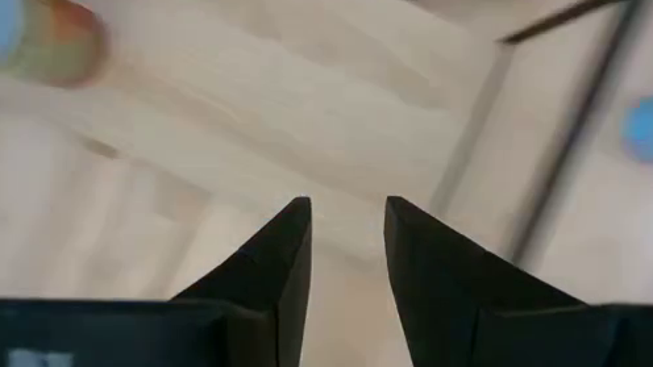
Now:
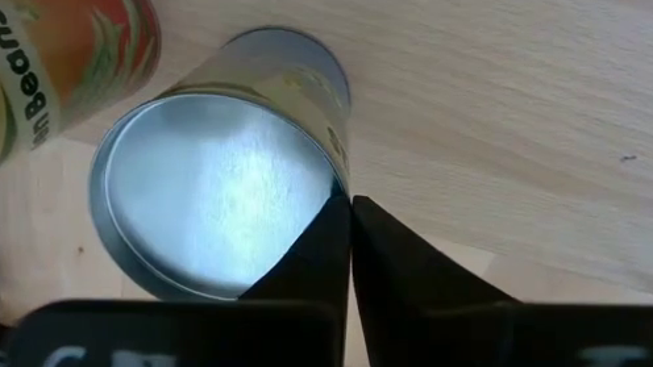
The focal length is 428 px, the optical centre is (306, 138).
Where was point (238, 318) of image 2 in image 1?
on the gripper
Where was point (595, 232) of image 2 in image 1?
[342, 215]
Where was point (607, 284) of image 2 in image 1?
[354, 260]
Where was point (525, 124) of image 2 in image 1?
[300, 135]
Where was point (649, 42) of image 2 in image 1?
[364, 97]
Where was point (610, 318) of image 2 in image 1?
on the gripper
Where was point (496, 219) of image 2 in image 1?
[283, 197]
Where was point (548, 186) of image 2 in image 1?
[314, 178]
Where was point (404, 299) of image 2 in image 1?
on the gripper
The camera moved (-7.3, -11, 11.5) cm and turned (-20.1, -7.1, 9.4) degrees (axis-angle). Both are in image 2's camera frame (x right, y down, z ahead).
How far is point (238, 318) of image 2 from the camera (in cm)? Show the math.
Match in image 1: it moves with the camera, so can't triangulate
Depth ≈ 3.5 cm
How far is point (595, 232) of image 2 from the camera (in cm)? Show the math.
Match in image 1: (342, 215)
Lens distortion: small
With the camera's turn undone = (342, 215) rotated by (20.1, 7.1, -9.4) degrees = (397, 52)
Shift in x = 397 − 595 = -198 px
Pixels from centre = 397 − 306 = 91 px
Depth = (focal length × move right − pixels from centre × move ahead) / shift = (428 × (-7.3) − 91 × 11.5) / (-198) = (-3124.4 − 1046.5) / (-198) = -4170.9 / (-198) = 21.1 cm
